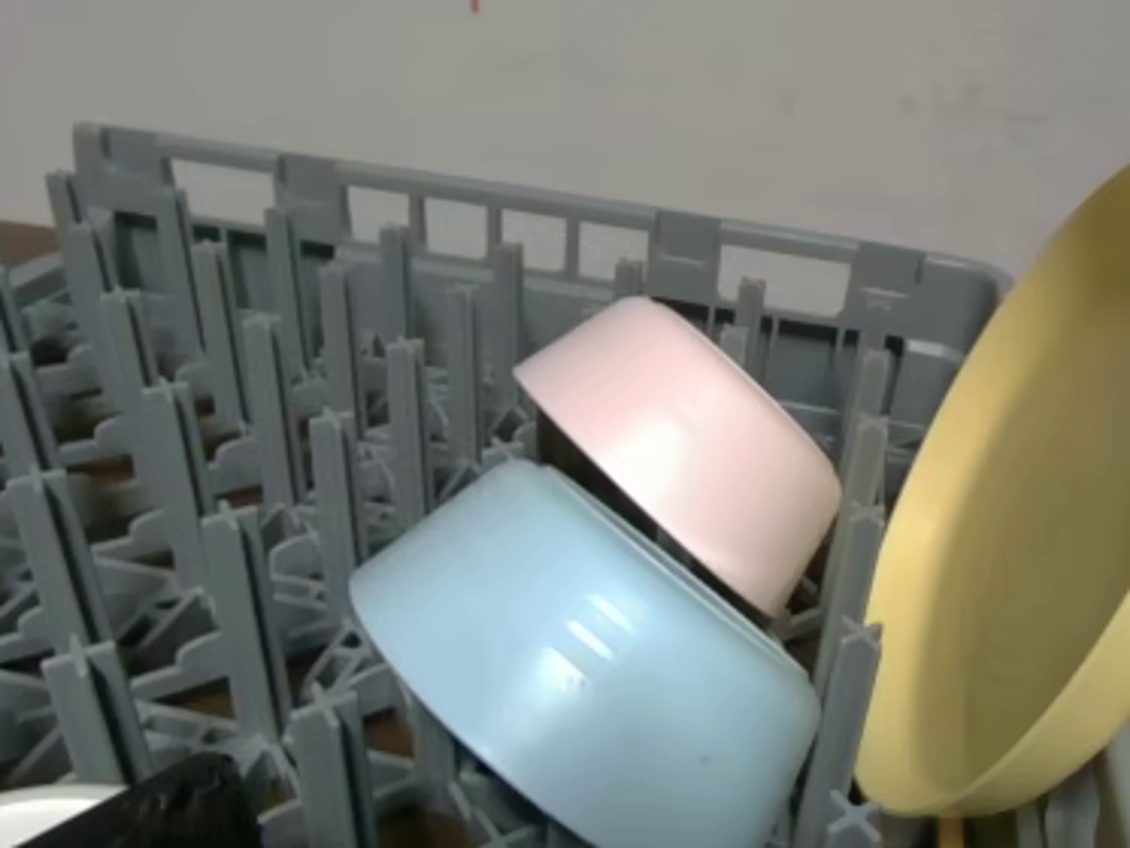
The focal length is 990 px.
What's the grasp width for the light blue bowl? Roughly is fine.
5 cm
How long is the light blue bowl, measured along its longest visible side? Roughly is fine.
10 cm
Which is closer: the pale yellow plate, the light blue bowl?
the light blue bowl
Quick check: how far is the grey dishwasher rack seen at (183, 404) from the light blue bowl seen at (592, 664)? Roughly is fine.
19 cm
